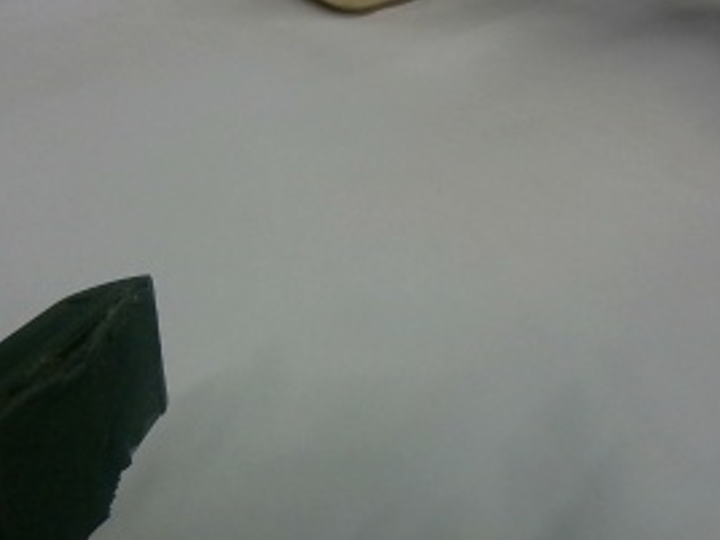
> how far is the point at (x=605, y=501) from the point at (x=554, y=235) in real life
roughly 0.101 m
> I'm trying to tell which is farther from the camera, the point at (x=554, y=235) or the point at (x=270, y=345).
the point at (x=554, y=235)
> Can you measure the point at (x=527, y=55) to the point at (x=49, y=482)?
roughly 0.314 m
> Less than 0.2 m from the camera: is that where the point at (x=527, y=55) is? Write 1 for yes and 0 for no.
0
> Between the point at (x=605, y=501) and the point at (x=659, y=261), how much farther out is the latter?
roughly 0.062 m
